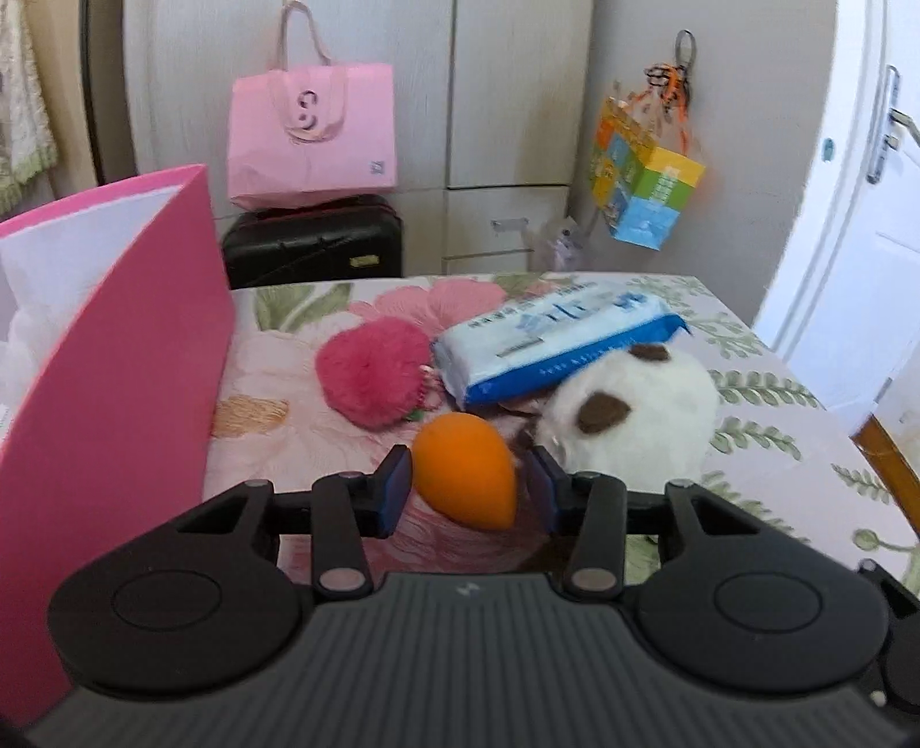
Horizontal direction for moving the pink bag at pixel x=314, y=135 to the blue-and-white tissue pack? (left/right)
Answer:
Right.
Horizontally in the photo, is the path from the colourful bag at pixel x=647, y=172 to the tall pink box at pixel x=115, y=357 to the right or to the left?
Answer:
Left.
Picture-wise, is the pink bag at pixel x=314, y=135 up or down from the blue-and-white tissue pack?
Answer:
Up.
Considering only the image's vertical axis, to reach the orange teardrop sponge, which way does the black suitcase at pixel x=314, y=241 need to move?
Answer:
Down.
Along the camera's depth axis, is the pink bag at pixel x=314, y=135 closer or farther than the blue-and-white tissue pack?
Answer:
Farther.
